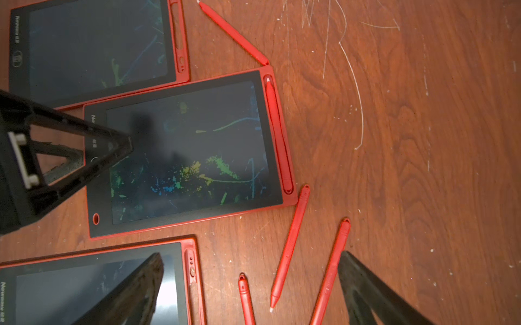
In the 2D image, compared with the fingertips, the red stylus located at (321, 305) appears lower.
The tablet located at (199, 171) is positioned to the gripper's left.
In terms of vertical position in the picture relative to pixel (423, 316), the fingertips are further up.
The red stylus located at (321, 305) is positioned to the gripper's right.
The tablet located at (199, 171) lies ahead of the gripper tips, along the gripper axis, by 4 in.
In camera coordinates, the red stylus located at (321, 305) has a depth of 7 in.
